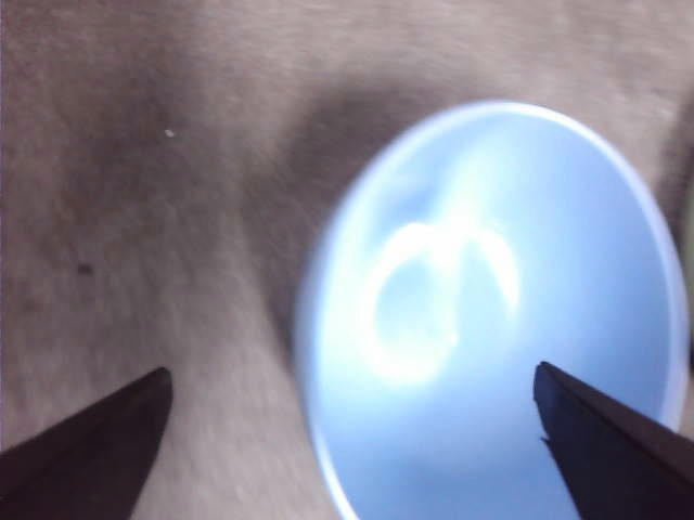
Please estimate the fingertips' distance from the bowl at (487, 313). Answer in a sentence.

The bowl at (487, 313) lies roughly 88 mm from the fingertips.

